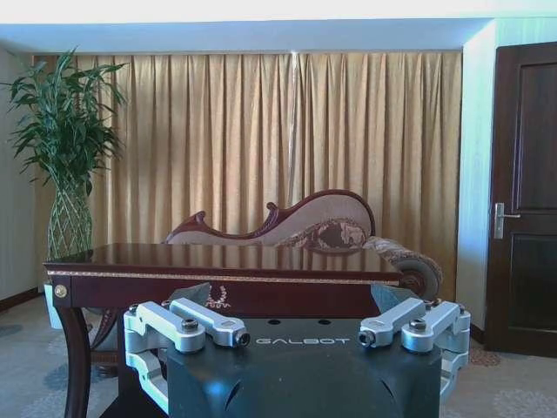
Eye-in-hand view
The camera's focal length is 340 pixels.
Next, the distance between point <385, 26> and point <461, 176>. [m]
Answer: Straight line: 1.30 m.
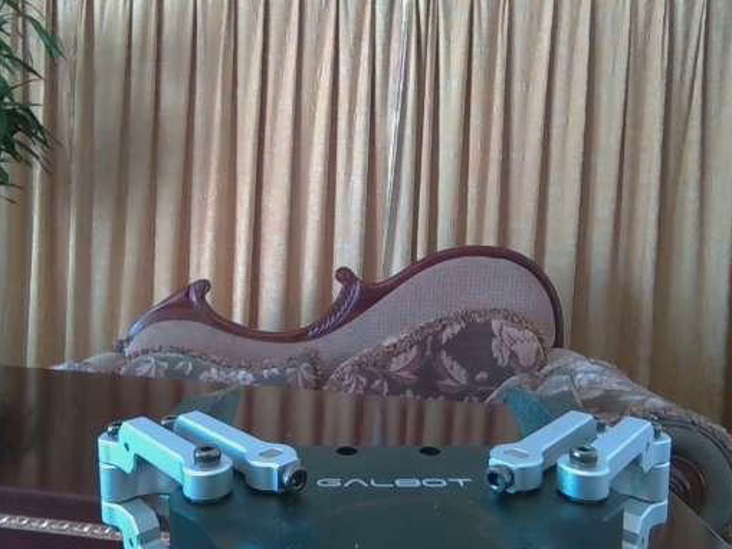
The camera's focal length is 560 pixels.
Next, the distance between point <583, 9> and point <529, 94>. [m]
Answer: Straight line: 0.45 m.
